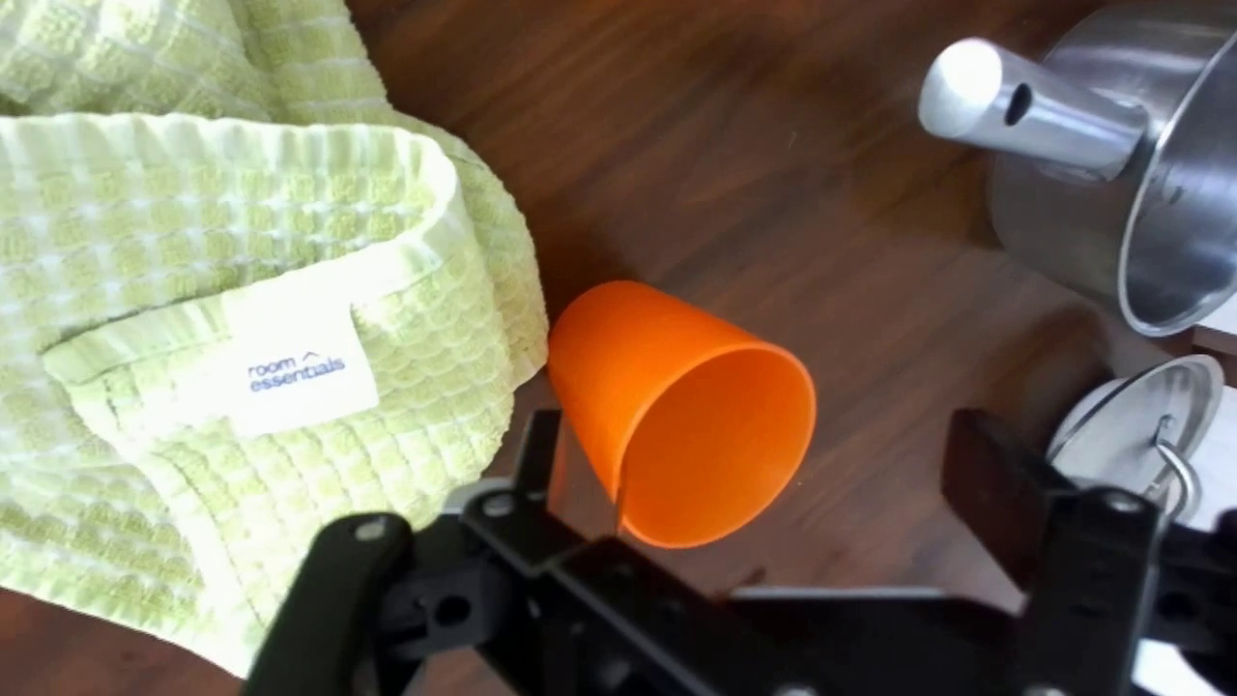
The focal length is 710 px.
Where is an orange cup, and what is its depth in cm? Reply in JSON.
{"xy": [689, 397], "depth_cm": 27.2}
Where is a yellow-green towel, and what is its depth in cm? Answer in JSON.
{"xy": [174, 201], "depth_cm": 15.5}
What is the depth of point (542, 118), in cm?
23.4
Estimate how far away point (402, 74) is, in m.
0.21
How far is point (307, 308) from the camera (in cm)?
16.6
